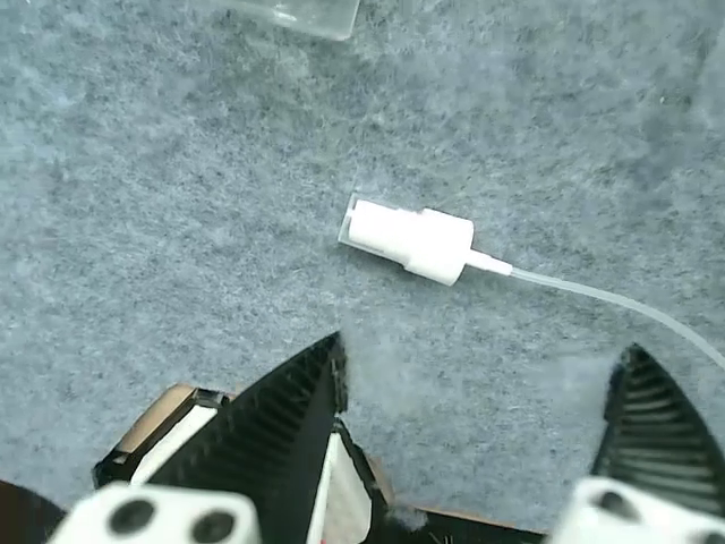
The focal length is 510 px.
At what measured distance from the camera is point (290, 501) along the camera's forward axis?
90 millimetres

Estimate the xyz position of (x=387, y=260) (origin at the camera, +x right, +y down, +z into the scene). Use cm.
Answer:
(0.9, -0.4, 18.6)

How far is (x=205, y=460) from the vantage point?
88mm

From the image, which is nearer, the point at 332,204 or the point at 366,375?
the point at 332,204

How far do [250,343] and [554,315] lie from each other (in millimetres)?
118

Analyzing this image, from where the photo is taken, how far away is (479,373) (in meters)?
0.206

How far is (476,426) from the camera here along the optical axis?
0.715 feet

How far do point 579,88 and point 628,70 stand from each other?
0.015m

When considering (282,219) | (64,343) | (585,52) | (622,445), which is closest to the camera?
(622,445)

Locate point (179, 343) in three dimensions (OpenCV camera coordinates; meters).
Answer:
(-0.073, 0.030, 0.206)

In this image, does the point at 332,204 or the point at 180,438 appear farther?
the point at 180,438

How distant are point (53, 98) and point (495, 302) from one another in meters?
0.167

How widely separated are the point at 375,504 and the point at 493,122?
169 millimetres

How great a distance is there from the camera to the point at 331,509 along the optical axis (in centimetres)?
21.4

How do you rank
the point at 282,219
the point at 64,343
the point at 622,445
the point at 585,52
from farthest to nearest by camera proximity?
the point at 64,343
the point at 282,219
the point at 585,52
the point at 622,445

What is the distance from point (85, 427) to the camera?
22.5 cm

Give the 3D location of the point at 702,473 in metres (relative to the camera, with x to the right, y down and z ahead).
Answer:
(0.053, 0.032, 0.080)

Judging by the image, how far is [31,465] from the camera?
0.777 ft

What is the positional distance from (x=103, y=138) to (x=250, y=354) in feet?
0.309

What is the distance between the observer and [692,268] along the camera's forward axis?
0.184 meters

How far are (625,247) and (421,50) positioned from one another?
0.098 metres

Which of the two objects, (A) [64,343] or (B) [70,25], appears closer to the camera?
(B) [70,25]

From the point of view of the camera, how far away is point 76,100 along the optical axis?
166 millimetres
